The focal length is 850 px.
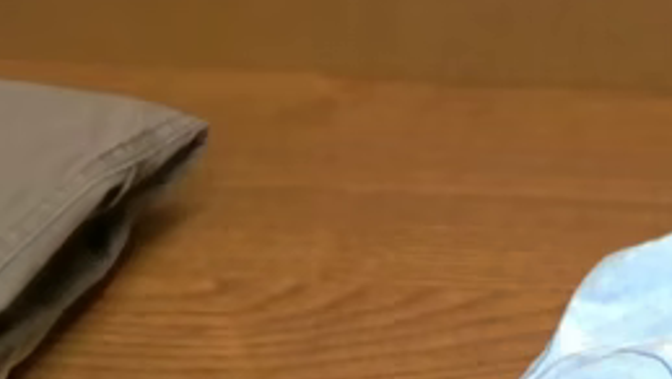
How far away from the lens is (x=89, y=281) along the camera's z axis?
37.8cm

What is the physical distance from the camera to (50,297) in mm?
355

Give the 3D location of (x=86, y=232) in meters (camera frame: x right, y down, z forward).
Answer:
(-0.101, 0.018, 0.373)

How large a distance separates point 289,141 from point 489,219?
142mm

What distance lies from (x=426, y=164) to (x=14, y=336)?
0.253 metres

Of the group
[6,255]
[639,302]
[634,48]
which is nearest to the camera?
[6,255]

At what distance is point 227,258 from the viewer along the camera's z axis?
1.396 ft

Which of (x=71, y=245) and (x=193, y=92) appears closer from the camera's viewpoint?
(x=71, y=245)

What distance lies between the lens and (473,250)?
425 millimetres

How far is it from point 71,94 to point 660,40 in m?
0.393

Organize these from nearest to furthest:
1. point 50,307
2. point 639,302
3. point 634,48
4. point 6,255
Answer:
1. point 6,255
2. point 50,307
3. point 639,302
4. point 634,48

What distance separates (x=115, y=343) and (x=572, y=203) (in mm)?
249

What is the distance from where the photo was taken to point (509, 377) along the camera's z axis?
344mm

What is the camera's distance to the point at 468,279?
1.330ft

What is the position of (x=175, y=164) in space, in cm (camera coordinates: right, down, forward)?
(-7.3, -1.1, 41.4)

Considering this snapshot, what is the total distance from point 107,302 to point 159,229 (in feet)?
0.197

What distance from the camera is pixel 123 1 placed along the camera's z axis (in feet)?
2.020

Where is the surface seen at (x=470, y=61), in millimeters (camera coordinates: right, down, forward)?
(99, -93, 606)

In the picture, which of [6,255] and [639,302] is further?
[639,302]

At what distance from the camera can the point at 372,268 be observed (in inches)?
16.29

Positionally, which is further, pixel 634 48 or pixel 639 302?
pixel 634 48

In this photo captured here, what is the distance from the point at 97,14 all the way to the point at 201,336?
0.327 metres

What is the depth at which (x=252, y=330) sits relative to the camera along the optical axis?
14.79 inches
